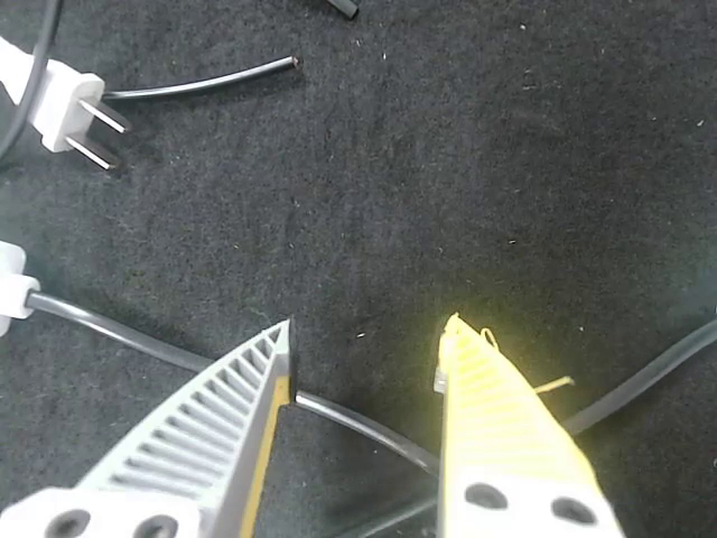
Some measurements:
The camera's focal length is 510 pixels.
Looking at this photo, what's the depth of the loose two-prong plug at (59, 103) (centimeters)? No need to be exact.
=> It's roughly 14 centimetres from the lens.
I want to know how far the surface at (354, 465) is from the camera. [centimeters] No need to be exact.
=> Close to 15 centimetres.
Give the depth of the surface at (469, 141) relative to the camera. [centimeters] No need to be exact.
=> The surface at (469, 141) sits about 16 centimetres away.
